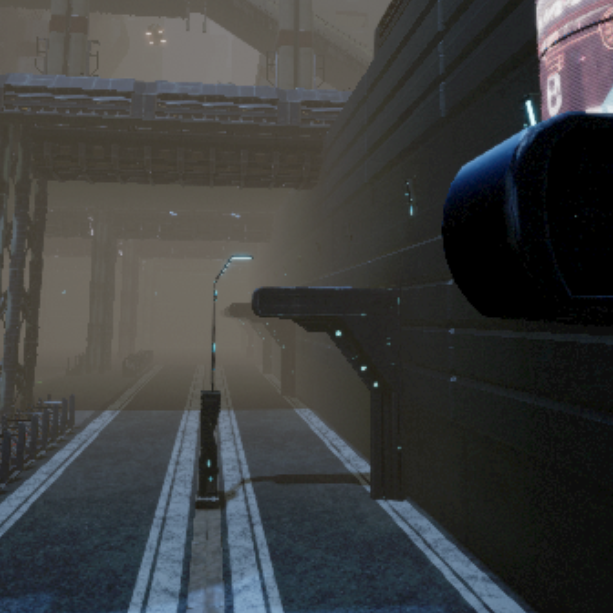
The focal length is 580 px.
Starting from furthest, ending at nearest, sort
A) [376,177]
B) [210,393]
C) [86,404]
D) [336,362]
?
[86,404], [336,362], [376,177], [210,393]

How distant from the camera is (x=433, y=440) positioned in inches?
520

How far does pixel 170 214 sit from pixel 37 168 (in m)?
19.6

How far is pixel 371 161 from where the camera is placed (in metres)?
17.0

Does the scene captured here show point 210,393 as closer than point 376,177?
Yes

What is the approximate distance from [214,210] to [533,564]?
121 ft

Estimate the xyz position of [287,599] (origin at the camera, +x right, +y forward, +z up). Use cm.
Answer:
(-33, 949, -434)

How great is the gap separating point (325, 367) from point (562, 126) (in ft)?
76.2

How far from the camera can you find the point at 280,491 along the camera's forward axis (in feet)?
49.2

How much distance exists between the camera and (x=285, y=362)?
106ft

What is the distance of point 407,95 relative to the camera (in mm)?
13778

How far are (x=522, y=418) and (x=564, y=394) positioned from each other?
1156 mm

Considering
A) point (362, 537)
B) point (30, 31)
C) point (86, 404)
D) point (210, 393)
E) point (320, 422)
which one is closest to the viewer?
point (362, 537)

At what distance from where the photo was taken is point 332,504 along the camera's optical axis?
14100 millimetres

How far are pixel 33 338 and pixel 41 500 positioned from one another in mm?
13273

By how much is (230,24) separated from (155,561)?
38.6 m

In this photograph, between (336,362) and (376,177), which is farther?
(336,362)

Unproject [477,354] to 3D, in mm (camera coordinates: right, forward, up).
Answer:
(2937, 10517, -766)

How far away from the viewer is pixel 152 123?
22.8 meters

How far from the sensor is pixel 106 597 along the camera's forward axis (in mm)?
9346

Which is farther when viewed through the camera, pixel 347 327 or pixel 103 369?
pixel 103 369

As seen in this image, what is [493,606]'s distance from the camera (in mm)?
9488

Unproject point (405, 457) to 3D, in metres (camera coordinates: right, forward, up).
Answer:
(2.38, 15.03, -3.56)
